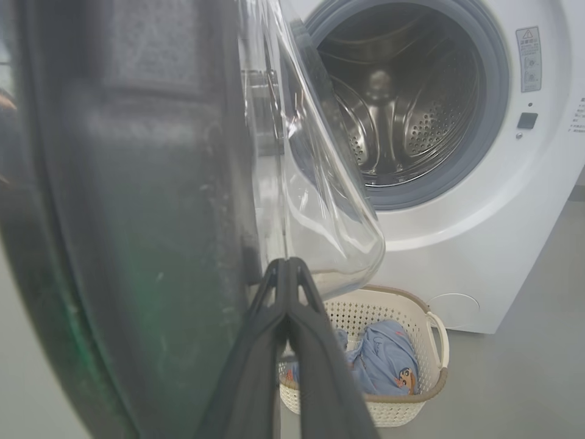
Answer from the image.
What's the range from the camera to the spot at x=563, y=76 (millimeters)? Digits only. 367
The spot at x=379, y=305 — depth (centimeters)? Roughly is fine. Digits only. 61
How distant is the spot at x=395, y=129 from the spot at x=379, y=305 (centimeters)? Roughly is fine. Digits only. 34
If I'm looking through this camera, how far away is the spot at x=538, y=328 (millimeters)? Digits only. 645
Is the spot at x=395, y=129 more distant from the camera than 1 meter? No
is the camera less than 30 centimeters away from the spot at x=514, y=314 No
